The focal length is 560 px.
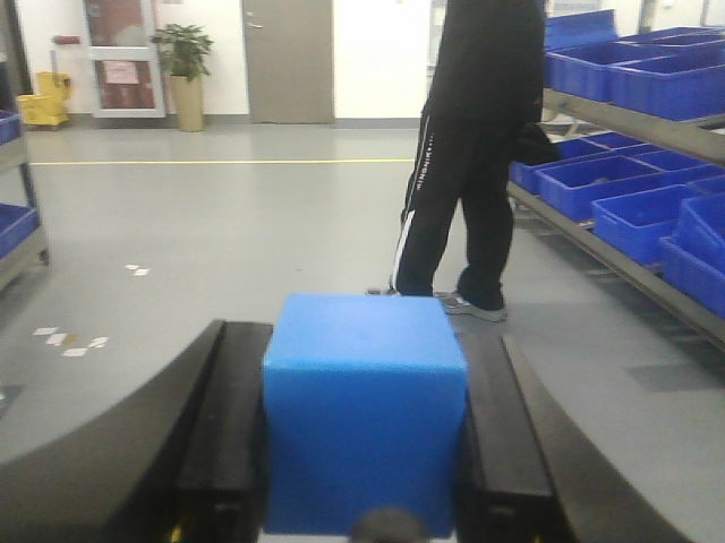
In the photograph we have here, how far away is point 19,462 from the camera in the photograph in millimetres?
70

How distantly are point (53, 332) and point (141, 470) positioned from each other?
2117 millimetres

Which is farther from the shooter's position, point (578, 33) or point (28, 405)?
point (578, 33)

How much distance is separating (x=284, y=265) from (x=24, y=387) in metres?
1.099

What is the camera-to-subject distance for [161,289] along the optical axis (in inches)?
87.56

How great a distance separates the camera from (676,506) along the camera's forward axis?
128.2 centimetres

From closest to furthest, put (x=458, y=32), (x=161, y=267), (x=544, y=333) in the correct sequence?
(x=458, y=32) < (x=544, y=333) < (x=161, y=267)

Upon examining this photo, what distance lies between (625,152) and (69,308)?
2574 millimetres

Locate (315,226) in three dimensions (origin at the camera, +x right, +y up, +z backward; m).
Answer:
(-0.170, 0.093, -2.888)

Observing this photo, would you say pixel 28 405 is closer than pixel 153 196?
Yes

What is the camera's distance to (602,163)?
265.5 centimetres

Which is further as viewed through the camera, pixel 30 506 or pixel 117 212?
pixel 117 212

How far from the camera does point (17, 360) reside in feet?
5.780

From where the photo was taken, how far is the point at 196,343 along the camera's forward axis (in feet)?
0.355

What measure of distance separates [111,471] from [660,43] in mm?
3057

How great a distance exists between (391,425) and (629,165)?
289.1 centimetres

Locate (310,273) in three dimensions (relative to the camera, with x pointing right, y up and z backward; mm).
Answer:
(-160, -123, -2380)

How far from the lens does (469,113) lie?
1673 millimetres

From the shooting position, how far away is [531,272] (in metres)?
2.440

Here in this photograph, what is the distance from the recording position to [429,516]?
0.314 feet

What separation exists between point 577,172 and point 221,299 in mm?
1752

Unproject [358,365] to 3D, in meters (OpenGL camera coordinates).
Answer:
(0.002, -0.019, -0.089)

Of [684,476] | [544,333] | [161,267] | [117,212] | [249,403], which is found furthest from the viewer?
[117,212]
